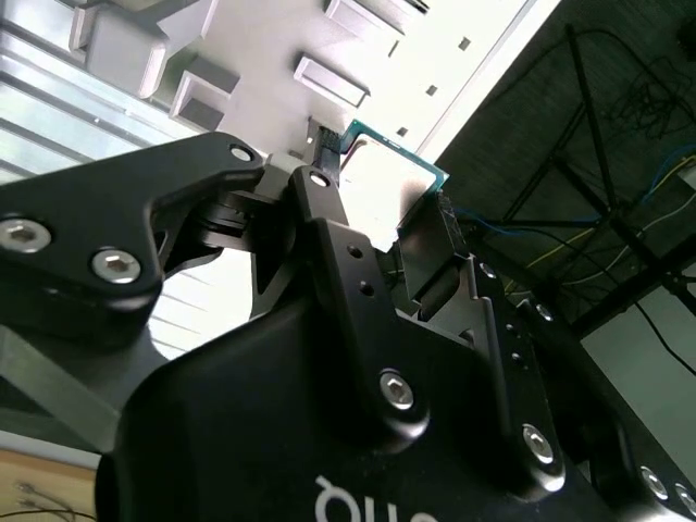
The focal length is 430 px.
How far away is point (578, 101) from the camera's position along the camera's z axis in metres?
1.180

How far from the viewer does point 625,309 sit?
1.178 m

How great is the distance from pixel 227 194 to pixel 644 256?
125.1 cm

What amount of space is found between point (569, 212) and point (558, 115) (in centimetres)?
32.3

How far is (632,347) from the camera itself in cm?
118.9

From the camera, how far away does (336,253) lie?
0.286 ft

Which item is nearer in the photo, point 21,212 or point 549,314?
point 21,212

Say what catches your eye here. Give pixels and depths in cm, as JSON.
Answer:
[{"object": "grey fixture plate", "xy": [272, 42], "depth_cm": 31.0}, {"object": "cpu", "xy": [388, 184], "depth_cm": 14.9}]

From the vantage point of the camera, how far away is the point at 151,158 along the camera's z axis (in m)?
0.090

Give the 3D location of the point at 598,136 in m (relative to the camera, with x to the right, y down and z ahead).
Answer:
(0.604, -0.294, 1.019)

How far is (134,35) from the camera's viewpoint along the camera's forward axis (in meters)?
0.181

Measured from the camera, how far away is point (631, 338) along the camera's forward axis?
1.193 metres

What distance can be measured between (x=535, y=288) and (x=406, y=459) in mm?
1599

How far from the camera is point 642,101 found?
1.183 meters

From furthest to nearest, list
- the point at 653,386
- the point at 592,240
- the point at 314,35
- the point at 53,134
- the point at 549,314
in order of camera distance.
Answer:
the point at 592,240 → the point at 653,386 → the point at 53,134 → the point at 314,35 → the point at 549,314

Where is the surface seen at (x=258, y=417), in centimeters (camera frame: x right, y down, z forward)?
(-1.2, 2.2, 6.1)

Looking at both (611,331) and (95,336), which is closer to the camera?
(95,336)

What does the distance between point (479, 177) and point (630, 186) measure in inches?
19.19
